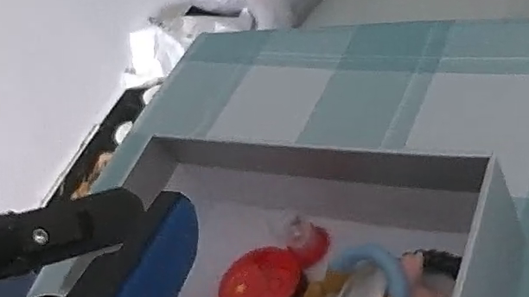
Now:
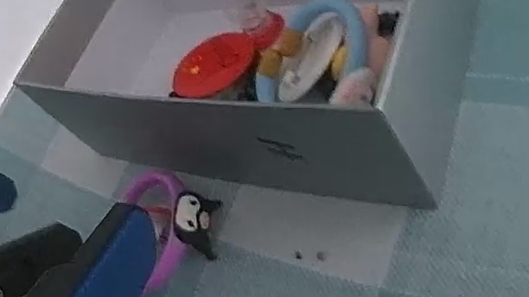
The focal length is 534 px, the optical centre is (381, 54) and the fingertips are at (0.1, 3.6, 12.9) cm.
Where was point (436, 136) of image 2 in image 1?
out of view
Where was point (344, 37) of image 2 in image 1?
[388, 291]
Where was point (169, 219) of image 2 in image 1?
out of view
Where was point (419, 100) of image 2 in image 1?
out of view
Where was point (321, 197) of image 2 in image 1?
out of view
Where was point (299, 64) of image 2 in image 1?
out of view
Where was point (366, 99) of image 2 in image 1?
out of view
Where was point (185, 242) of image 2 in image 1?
out of view
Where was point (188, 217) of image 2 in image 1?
out of view
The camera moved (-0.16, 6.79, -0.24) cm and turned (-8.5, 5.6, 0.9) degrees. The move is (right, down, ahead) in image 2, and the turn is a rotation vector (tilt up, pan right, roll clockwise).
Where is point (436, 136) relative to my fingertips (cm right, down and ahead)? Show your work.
Match in image 1: out of view, so can't triangulate
Depth ~ 17.0 cm
Right of the camera = (x - centre x) * depth / focal length = (436 - 381) * 17.0 / 534 = 1.8 cm
Down from the camera = (y - centre y) * depth / focal length = (136 - 54) * 17.0 / 534 = 2.6 cm
Offset = (right, down, depth) - fingertips = (1.8, 2.6, 17.0) - (0.1, 3.6, 12.9) = (1.7, -1.0, 4.1) cm
Is that point where the fingertips would close? no
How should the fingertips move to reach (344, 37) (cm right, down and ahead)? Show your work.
Match in image 1: (388, 291)
Lens distortion: too large to triangulate
Depth ~ 20.3 cm
Right of the camera = (x - centre x) * depth / focal length = (344 - 381) * 20.3 / 534 = -1.4 cm
Down from the camera = (y - centre y) * depth / focal length = (37 - 54) * 20.3 / 534 = -0.6 cm
Offset = (right, down, depth) - fingertips = (-1.4, -0.6, 20.3) - (0.1, 3.6, 12.9) = (-1.5, -4.2, 7.4) cm
Is that point where the fingertips would close? no
